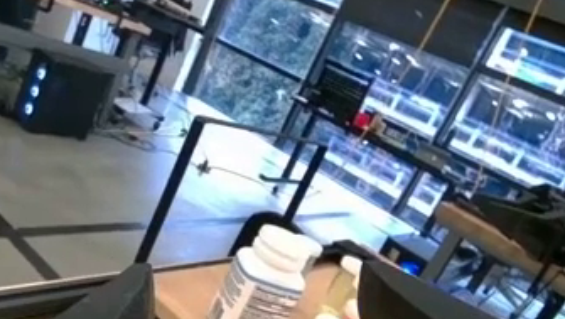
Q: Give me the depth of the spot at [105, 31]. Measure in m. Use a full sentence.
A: The spot at [105, 31] has a depth from the camera of 3.92 meters.
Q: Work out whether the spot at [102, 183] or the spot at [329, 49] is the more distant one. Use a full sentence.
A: Between the spot at [329, 49] and the spot at [102, 183], the one that lies farther from the camera is the spot at [329, 49].
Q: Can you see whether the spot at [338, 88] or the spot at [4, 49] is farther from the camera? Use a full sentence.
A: Between the spot at [4, 49] and the spot at [338, 88], the one that lies farther from the camera is the spot at [338, 88].
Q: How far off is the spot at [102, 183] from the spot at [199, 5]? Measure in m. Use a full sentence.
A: The vector from the spot at [199, 5] to the spot at [102, 183] has a length of 2.27 meters.
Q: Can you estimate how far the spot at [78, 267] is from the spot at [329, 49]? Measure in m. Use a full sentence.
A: In the real scene, the spot at [329, 49] and the spot at [78, 267] are separated by 3.28 meters, point to point.
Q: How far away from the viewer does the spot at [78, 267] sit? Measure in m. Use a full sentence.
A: Seen from the camera, the spot at [78, 267] lies at a depth of 2.05 meters.
